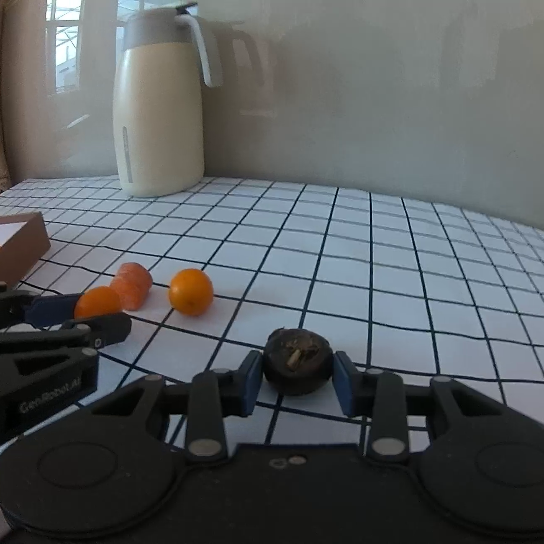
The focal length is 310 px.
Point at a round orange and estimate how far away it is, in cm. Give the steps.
Pixel: (190, 291)
Edges: (191, 268), (191, 315)
Apparent span = 315 - 268 = 47 px
Real span ≈ 3.2 cm
Distance = focal length * real span / apparent span = 310 * 3.2 / 47 = 21.1 cm
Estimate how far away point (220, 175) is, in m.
0.477
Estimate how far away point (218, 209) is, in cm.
36.4
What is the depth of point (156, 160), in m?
0.359
